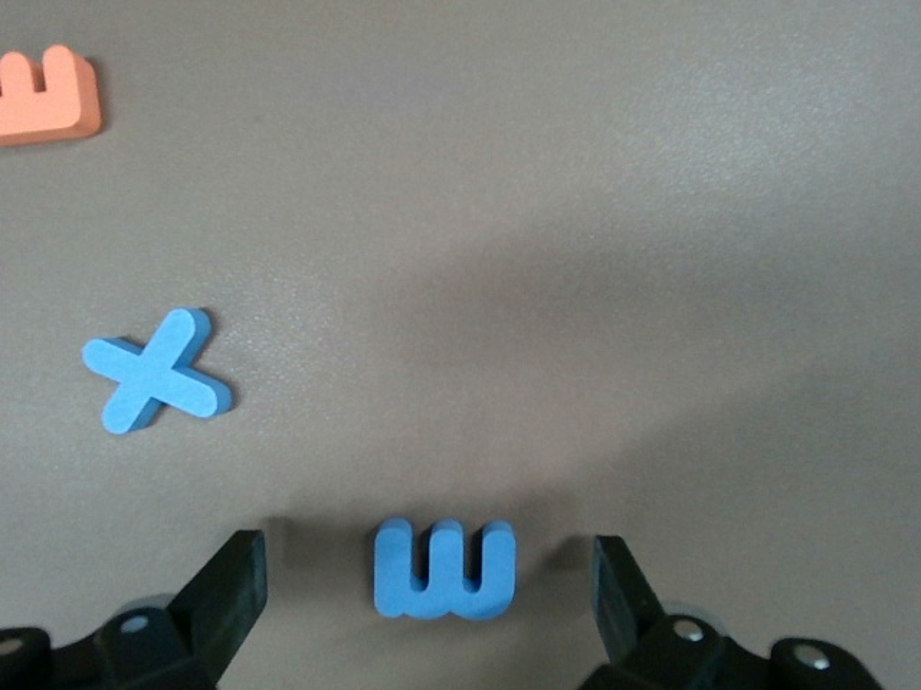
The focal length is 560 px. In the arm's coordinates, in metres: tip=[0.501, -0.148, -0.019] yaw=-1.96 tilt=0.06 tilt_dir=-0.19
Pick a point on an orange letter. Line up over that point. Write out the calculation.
Orange letter: pixel (46, 95)
Going straight down, the gripper lands at: (429, 561)
Gap right in the picture ≈ -0.093 m
Gap up in the picture ≈ 0.128 m
Picture right, in the arm's axes = (cos(yaw), sin(yaw)) = (cos(-1.96), sin(-1.96)) = (-0.379, -0.925)
Picture up, in the arm's axes = (-sin(yaw), cos(yaw)) = (0.925, -0.379)
Move = gap right × picture right + gap up × picture up = -0.093 × (-0.379, -0.925) + 0.128 × (0.925, -0.379) = (0.154, 0.038) m
Goal = tip + move = (0.501, -0.148) + (0.154, 0.038) = (0.655, -0.110) m
Distance to move = √(0.154² + 0.038²) = 0.159 m
Already lined up (within 0.02 m)? 0.159 ≥ 0.02, so no
